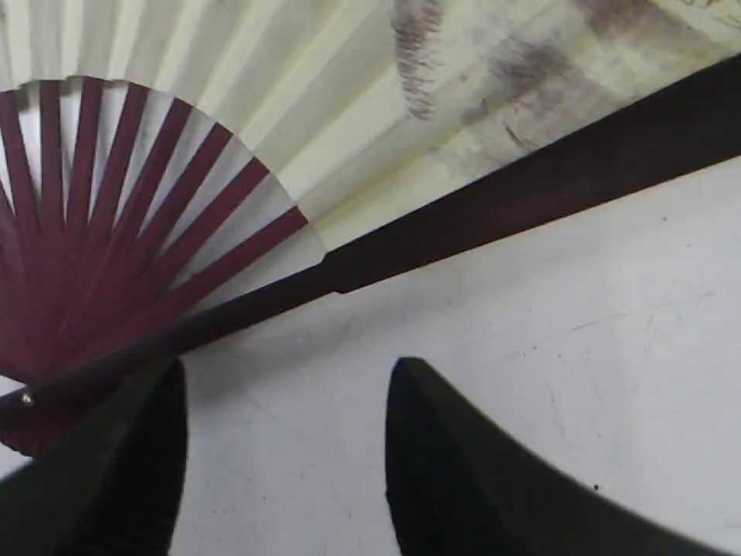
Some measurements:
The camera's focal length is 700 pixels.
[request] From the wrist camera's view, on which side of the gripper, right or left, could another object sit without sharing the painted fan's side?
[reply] right
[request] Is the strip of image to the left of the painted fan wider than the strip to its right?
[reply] no
